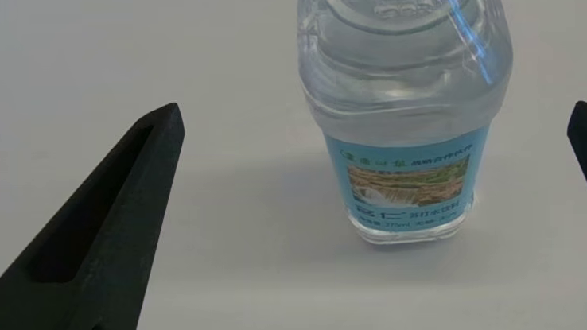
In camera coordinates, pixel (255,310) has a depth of 24.4 centimetres.
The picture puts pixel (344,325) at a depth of 23.2 centimetres.
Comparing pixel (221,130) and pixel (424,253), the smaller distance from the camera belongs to pixel (424,253).
